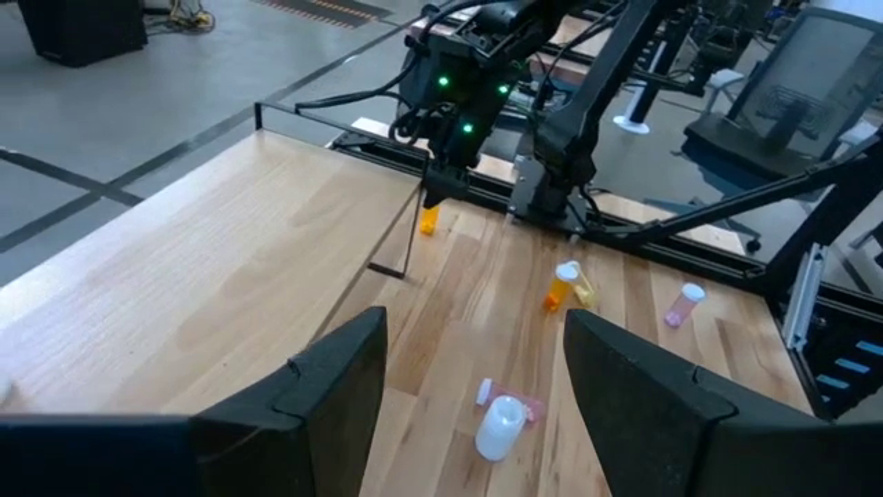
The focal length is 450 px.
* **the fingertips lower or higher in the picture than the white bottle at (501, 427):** higher
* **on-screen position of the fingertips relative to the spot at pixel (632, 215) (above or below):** below
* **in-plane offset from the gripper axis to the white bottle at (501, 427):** right 3.8cm; down 21.7cm
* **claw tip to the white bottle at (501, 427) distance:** 30.7cm
